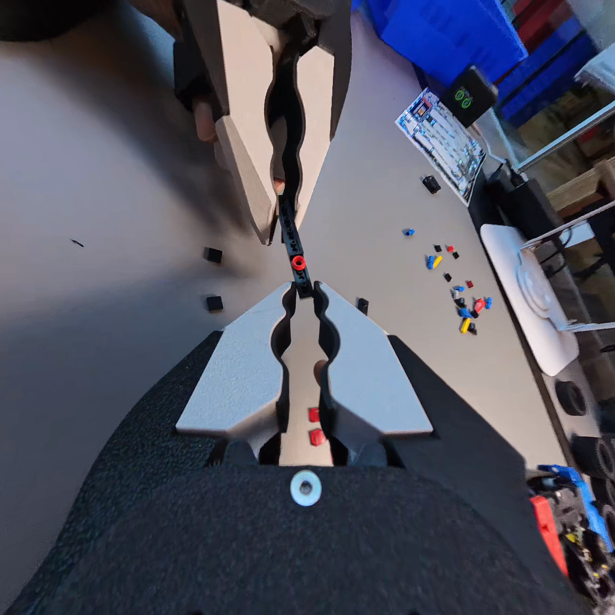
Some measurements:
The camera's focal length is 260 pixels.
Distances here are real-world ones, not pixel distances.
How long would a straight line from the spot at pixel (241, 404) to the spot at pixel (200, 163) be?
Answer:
17.8 cm.
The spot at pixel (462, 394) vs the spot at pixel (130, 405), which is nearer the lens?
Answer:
The spot at pixel (130, 405).
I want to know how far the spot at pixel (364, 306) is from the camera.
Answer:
21.1 cm.
